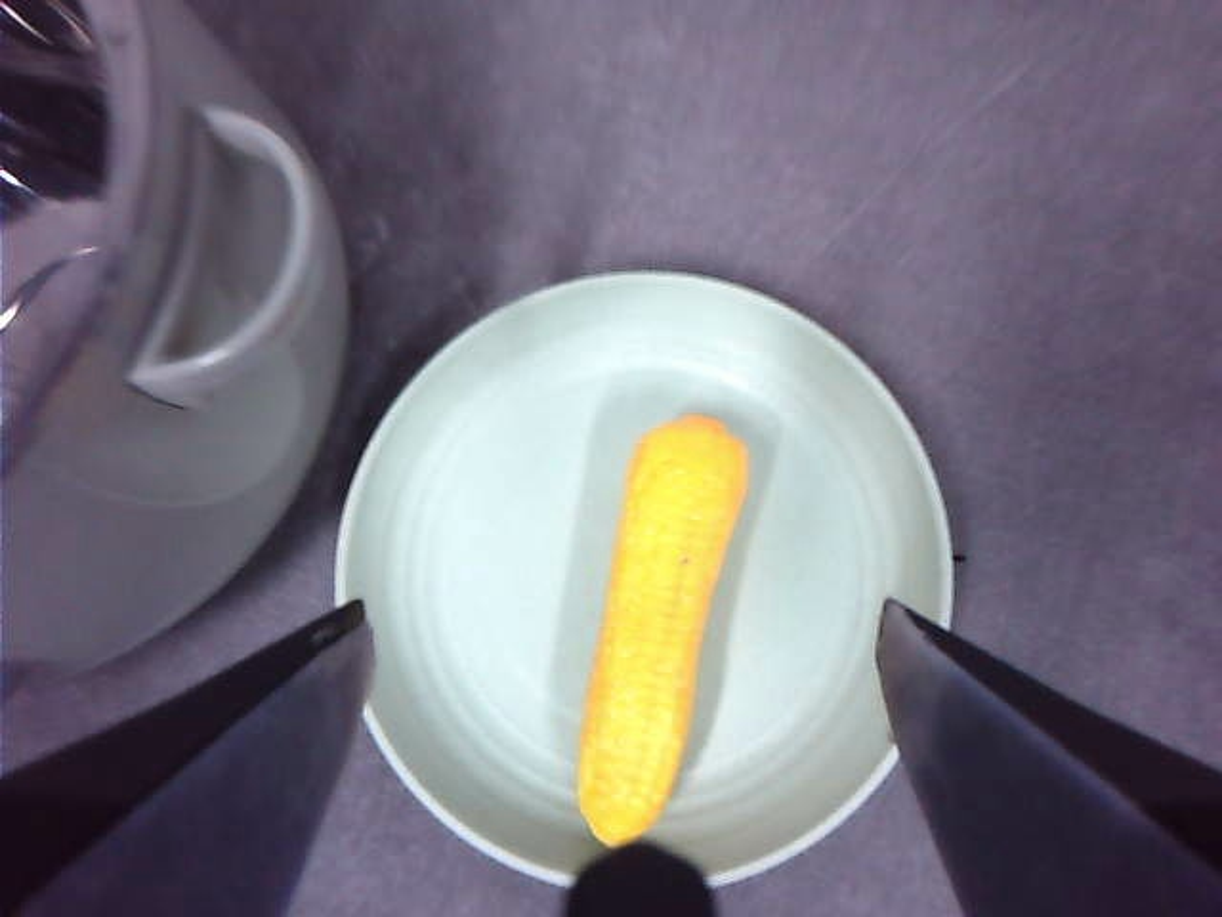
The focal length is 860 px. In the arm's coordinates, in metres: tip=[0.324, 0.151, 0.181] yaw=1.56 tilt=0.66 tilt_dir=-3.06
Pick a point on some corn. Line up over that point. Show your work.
Corn: pixel (659, 621)
Spot straight below the gripper: (651, 666)
Gap right in the picture ≈ 0.002 m
Gap up in the picture ≈ 0.013 m
Picture right, in the arm's axes = (cos(yaw), sin(yaw)) = (cos(1.56), sin(1.56)) = (0.011, 1.000)
Picture up, in the arm's axes = (-sin(yaw), cos(yaw)) = (-1.000, 0.011)
Move = gap right × picture right + gap up × picture up = 0.002 × (0.011, 1.000) + 0.013 × (-1.000, 0.011) = (-0.013, 0.002) m
Goal = tip + move = (0.324, 0.151) + (-0.013, 0.002) = (0.311, 0.153) m
Distance to move = √((-0.013)² + 0.002²) = 0.013 m
Already lined up (within 0.02 m)? 0.013 < 0.02, so yes
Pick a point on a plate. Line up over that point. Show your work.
Plate: pixel (478, 497)
Spot straight below the gripper: (651, 666)
Gap right in the picture ≈ -0.065 m
Gap up in the picture ≈ 0.061 m
Picture right, in the arm's axes = (cos(yaw), sin(yaw)) = (cos(1.56), sin(1.56)) = (0.011, 1.000)
Picture up, in the arm's axes = (-sin(yaw), cos(yaw)) = (-1.000, 0.011)
Move = gap right × picture right + gap up × picture up = -0.065 × (0.011, 1.000) + 0.061 × (-1.000, 0.011) = (-0.062, -0.064) m
Goal = tip + move = (0.324, 0.151) + (-0.062, -0.064) = (0.262, 0.087) m
Distance to move = √((-0.062)² + (-0.064)²) = 0.089 m
Already lined up (within 0.02 m)? 0.089 ≥ 0.02, so no
